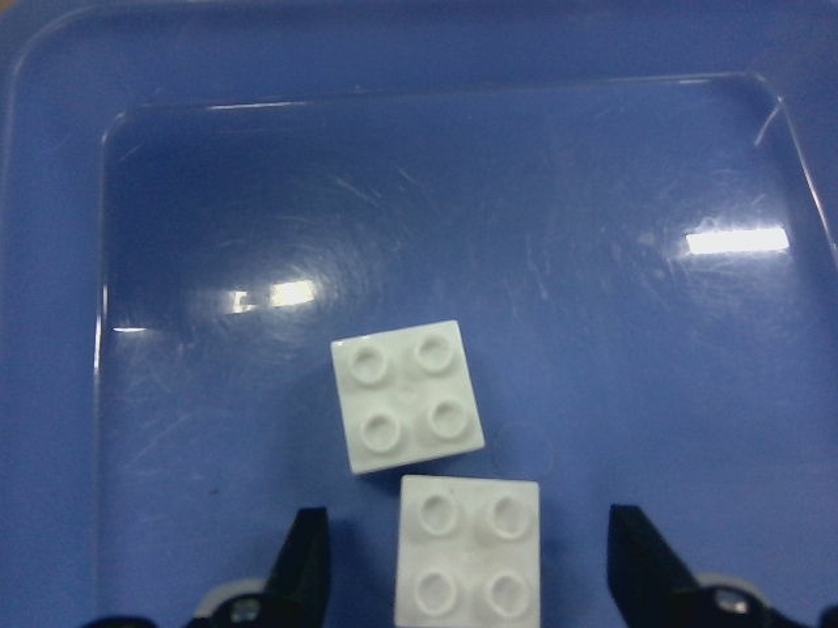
the block at pixel (409, 408) left-right offset from the jaws (centimetres) = 1.5 to the left
Image up/down needed from the gripper axis for the block at pixel (409, 408) = up
